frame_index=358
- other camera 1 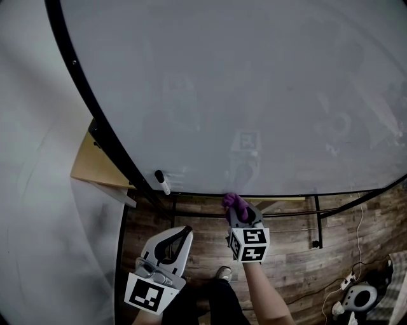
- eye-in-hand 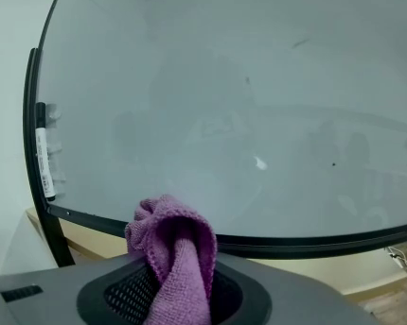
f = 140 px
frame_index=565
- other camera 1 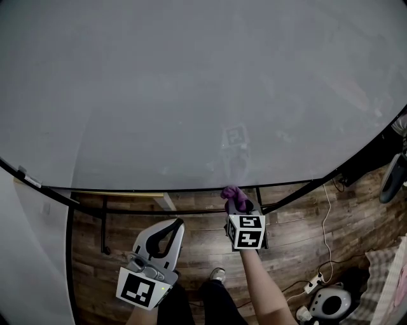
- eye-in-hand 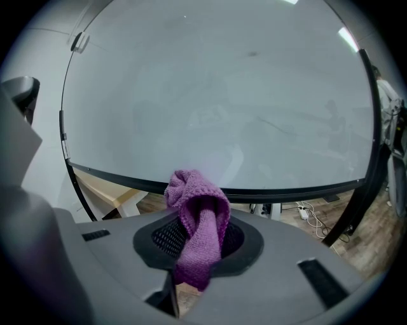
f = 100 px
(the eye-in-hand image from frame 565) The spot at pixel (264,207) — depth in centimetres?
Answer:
67.7 cm.
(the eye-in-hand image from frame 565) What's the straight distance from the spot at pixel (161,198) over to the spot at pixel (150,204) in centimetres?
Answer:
17.3 cm.
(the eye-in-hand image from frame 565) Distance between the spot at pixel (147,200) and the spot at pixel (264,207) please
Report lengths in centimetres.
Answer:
135.8 cm.
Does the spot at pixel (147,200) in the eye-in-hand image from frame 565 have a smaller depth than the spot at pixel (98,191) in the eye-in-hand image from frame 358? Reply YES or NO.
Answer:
NO.
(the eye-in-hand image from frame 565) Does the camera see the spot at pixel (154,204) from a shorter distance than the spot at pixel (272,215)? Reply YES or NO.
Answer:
NO.
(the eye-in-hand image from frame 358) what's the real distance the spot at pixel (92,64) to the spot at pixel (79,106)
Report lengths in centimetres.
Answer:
4.5 cm.
